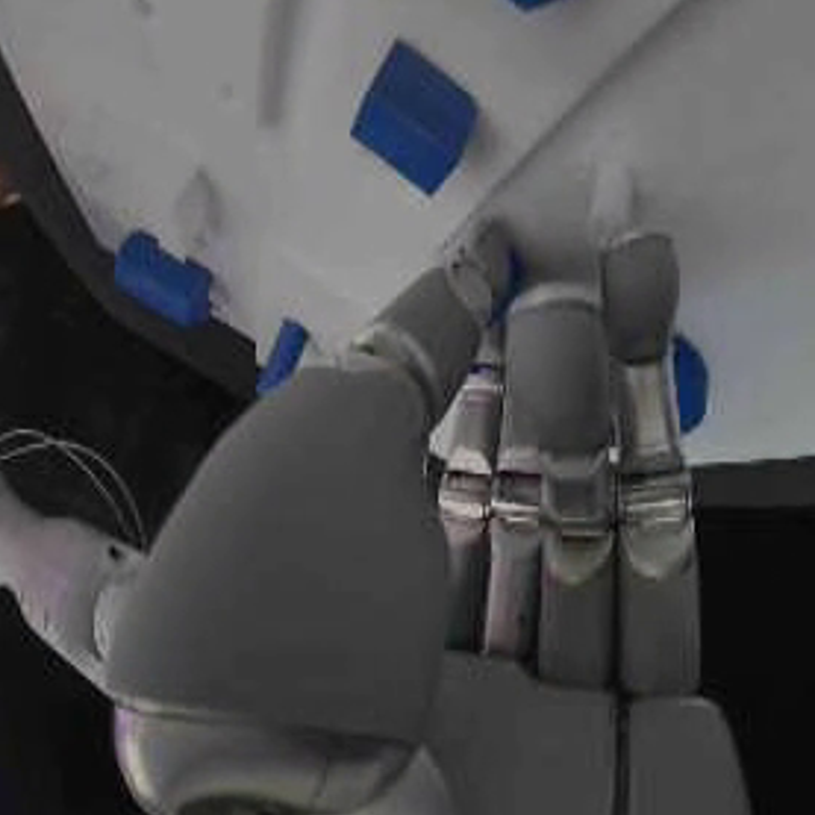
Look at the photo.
Set the gripper width for the small blue block at pixel (x=413, y=113): how wide is it, in mm?

21 mm

The small blue block at pixel (x=413, y=113) is how far from the camera, in mm?

67 mm

